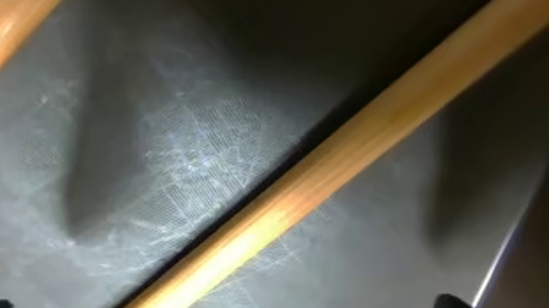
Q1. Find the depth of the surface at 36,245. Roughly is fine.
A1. 11 cm

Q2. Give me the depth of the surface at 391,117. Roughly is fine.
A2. 10 cm

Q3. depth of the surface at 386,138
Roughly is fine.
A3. 10 cm

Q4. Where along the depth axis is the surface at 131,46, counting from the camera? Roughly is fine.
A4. 10 cm

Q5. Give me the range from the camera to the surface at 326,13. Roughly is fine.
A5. 10 cm

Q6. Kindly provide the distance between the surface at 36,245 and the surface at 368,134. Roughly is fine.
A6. 7 cm

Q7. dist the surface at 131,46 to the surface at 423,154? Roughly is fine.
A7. 6 cm

